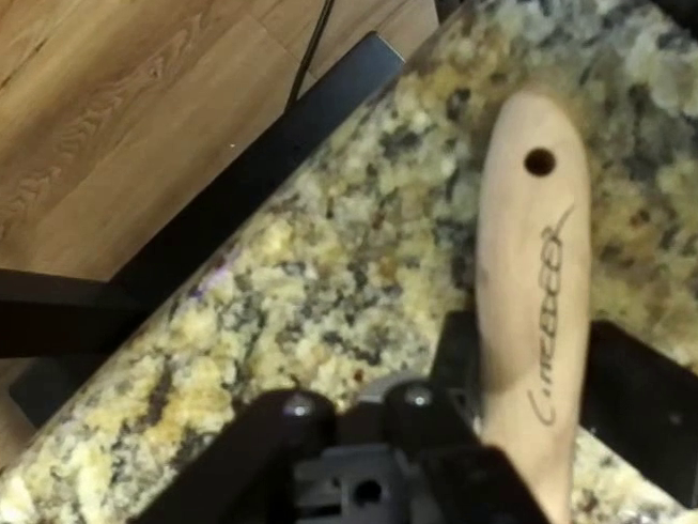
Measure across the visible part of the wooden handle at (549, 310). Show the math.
True size ≈ 2.2 cm
Endpoints: (477, 309), (589, 311)
Size in pixels = √((589 - 477)² + (311 - 309)²) = 112 px
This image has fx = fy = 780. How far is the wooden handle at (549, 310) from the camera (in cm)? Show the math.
Depth = focal length × true size / size in pixels = 780 × 2.2 / 112 = 15.3 cm
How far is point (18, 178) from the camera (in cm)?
107.1
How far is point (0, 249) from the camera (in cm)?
107.3
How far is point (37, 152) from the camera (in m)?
1.068
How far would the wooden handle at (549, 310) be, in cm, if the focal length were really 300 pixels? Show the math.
Depth = focal length × true size / size in pixels = 300 × 2.2 / 112 = 5.9 cm
